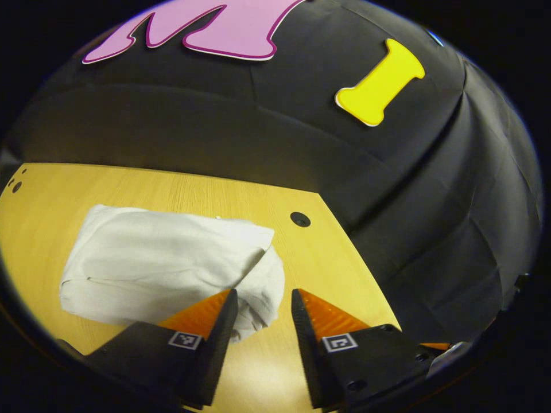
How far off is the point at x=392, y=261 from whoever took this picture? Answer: ~605 mm.
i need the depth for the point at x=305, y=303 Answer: ~107 mm.
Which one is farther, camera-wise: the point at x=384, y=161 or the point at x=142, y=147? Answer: The point at x=384, y=161.
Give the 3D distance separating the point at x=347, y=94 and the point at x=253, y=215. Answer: ~350 mm.
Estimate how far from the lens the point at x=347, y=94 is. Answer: ~280 mm.
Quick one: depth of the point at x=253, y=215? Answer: ~383 mm.
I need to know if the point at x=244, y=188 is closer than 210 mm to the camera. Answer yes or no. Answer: No.
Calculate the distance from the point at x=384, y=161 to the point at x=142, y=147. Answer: ~634 mm.
